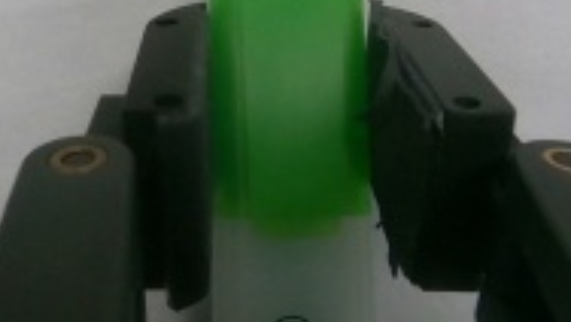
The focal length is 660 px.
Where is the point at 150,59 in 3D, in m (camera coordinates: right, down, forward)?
(-0.018, -0.013, 0.084)

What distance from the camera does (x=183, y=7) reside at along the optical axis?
105mm

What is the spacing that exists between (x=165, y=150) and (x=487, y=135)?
0.037m

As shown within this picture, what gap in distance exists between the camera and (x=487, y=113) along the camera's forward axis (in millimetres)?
75

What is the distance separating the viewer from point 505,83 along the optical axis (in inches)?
4.40

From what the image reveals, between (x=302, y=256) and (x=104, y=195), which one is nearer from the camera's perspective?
(x=104, y=195)

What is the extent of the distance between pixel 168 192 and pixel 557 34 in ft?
0.242

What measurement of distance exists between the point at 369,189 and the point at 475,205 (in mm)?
16

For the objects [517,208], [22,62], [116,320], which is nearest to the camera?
[116,320]

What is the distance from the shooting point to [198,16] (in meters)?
0.094

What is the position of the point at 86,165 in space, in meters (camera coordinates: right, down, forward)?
(-0.023, 0.001, 0.073)

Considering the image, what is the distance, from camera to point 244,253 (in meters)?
0.088

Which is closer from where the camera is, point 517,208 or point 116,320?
point 116,320

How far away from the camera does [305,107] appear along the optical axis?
0.089m

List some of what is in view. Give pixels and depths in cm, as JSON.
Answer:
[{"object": "highlighter", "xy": [280, 138], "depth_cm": 8.8}]

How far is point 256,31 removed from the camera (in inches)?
3.48

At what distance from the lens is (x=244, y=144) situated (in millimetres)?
87
